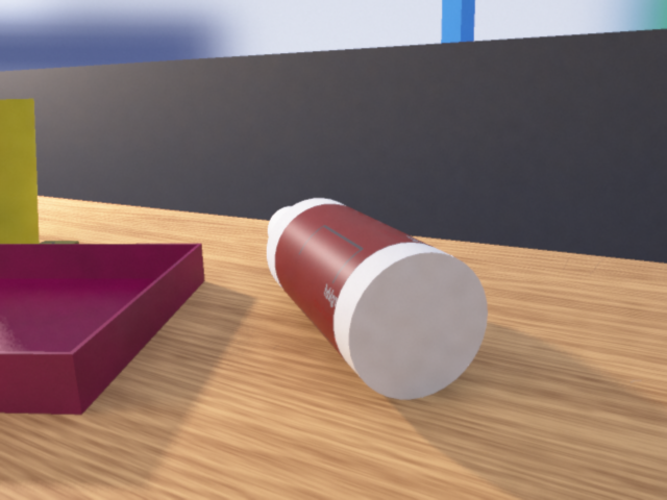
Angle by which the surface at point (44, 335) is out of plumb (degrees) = 90
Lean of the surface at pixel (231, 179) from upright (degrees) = 0
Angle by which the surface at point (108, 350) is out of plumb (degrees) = 0
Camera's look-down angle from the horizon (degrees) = 15
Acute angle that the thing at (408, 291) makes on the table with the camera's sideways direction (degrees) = 70
